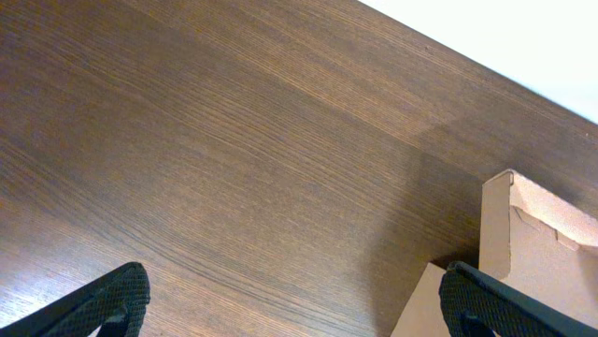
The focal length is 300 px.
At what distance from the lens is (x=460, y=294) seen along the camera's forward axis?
8.4cm

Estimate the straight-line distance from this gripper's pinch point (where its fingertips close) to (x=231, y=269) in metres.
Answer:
0.313

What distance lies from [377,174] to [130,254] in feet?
1.086

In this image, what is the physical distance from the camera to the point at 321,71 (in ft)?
1.342

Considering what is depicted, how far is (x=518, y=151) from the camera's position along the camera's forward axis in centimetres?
43.3

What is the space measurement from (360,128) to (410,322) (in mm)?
249

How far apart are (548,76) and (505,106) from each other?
0.059 m

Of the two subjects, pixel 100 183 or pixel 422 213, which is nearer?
pixel 100 183

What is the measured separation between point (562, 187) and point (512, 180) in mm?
150

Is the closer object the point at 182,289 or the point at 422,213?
the point at 182,289

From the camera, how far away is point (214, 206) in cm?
38.5

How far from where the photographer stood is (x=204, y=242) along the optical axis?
1.249ft

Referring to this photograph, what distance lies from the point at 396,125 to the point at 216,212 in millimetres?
266

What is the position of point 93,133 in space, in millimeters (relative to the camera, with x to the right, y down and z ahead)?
(-257, -45, 375)

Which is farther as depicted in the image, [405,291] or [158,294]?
[405,291]

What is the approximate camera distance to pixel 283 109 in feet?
1.315

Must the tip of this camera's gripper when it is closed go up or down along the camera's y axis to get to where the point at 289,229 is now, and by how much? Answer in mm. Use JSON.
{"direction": "down", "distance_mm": 44}

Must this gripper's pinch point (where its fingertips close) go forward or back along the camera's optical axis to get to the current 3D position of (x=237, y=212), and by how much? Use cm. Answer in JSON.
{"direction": "forward", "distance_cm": 29.2}

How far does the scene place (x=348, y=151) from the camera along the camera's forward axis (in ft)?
1.335

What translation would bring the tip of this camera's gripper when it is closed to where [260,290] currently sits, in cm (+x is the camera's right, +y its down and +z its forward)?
(-5.0, 12.0, 28.9)

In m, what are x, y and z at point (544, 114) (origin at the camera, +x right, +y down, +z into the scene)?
(0.358, -0.080, 0.440)

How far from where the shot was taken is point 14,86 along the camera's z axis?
36.8 centimetres

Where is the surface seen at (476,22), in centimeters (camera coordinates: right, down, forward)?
(21.5, -17.8, 36.5)

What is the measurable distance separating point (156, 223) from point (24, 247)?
0.154m

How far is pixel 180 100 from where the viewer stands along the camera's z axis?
388mm
